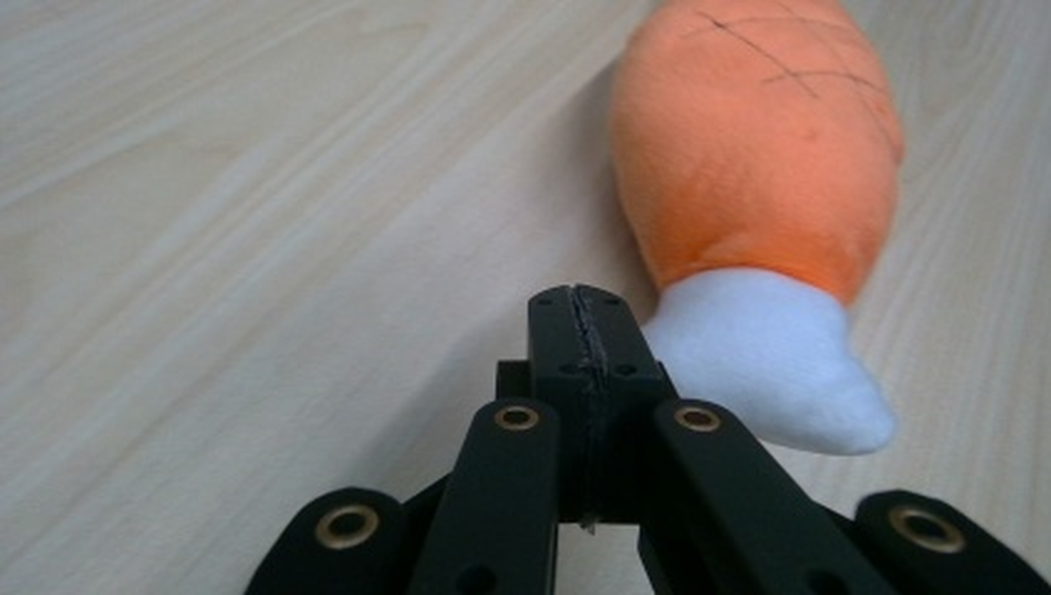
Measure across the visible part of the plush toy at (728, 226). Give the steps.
Physical size ≈ 5.8 cm
Edge pixels: (633, 226), (888, 226)
Size in pixels = 888 − 633 = 255 px
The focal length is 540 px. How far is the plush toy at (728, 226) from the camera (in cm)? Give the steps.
Depth = focal length × physical size / size in pixels = 540 × 5.8 / 255 = 12.3 cm
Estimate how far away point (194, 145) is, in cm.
15.5
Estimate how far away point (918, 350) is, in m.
0.155
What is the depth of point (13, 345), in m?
0.123
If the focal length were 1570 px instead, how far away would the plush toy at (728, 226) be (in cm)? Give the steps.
Depth = focal length × physical size / size in pixels = 1570 × 5.8 / 255 = 35.7 cm
